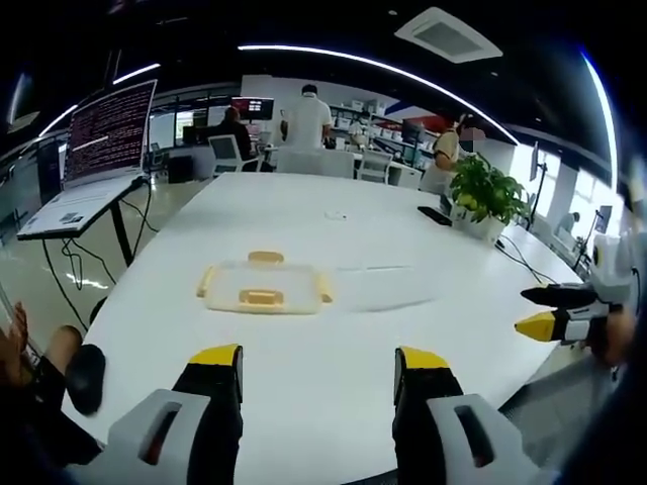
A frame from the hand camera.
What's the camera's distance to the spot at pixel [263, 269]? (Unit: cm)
About 36.6 cm.
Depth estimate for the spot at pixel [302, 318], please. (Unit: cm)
Maybe 28.3 cm.
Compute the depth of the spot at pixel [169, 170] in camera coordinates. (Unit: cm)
Its depth is about 335.8 cm.
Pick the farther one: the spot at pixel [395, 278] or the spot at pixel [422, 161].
The spot at pixel [422, 161] is the more distant one.
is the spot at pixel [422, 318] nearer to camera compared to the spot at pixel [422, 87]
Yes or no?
Yes
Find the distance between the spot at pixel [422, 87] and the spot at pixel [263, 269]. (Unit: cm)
Somewhere around 600.3 cm.
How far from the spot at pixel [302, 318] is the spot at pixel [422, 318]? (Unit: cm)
Roughly 18.9 cm.
